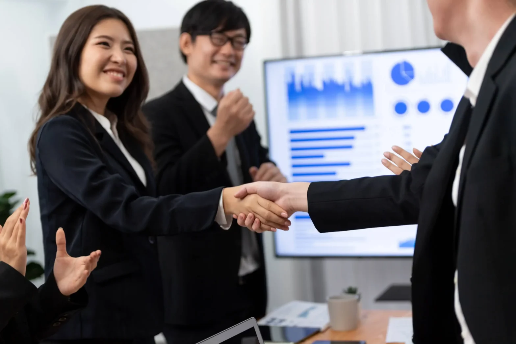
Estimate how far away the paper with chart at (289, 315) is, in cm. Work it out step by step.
Edges: (259, 320), (327, 326)
Real size ≈ 23.3 cm
Apparent size = √((327 - 259)² + (326 - 320)²) = 68 px
Focal length ≈ 590 px
Depth = focal length × real size / apparent size = 590 × 23.3 / 68 = 202.2 cm
